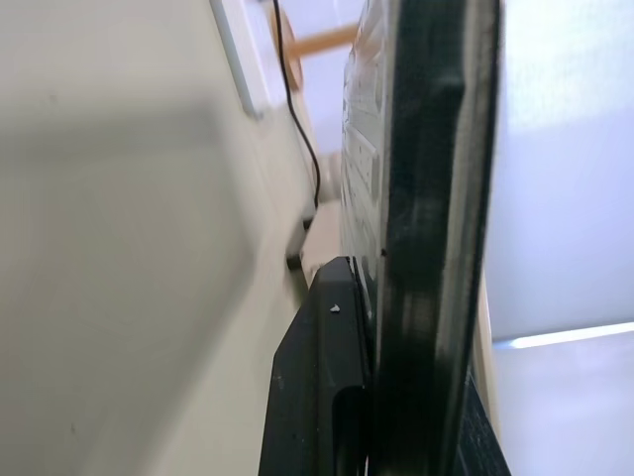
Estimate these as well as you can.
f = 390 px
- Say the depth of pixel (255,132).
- The depth is 39.2 cm.
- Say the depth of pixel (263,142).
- The depth is 41.5 cm.
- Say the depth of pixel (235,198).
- The depth is 29.8 cm.
